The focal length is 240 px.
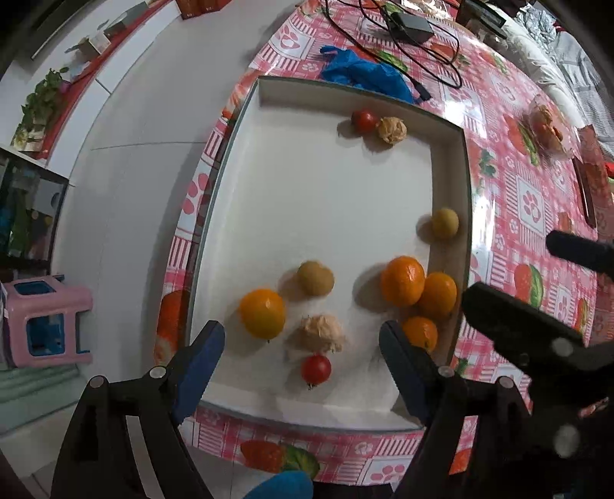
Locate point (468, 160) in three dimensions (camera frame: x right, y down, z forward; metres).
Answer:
(0.156, -0.094, 0.165)

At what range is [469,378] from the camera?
184 millimetres

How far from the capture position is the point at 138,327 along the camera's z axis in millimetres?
551

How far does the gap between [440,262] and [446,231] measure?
0.032 m

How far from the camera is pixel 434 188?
7.75 inches

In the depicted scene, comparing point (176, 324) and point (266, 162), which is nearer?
point (176, 324)

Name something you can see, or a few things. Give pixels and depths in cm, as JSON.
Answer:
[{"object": "small yellow fruit", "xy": [444, 223], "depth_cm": 17.3}, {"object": "papery husked fruit", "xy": [391, 129], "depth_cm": 17.8}, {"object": "cherry tomato", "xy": [364, 120], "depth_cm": 18.2}, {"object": "shallow white box", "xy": [246, 126], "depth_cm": 18.8}, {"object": "brownish-yellow fruit", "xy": [315, 278], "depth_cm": 16.6}, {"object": "yellow-orange fruit", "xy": [263, 315], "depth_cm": 15.8}]

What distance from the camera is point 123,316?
0.553m

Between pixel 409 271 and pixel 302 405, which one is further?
pixel 302 405

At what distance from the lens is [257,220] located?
0.196m

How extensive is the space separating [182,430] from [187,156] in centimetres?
68.1

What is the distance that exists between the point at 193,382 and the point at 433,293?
0.171 m

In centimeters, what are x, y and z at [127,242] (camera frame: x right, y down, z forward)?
(-53.0, -6.0, 57.5)

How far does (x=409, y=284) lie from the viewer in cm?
15.8

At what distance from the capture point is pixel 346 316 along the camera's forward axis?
18.9 cm

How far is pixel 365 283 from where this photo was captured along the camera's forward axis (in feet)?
0.626

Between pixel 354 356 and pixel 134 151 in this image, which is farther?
pixel 134 151

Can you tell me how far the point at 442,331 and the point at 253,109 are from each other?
26.7 cm
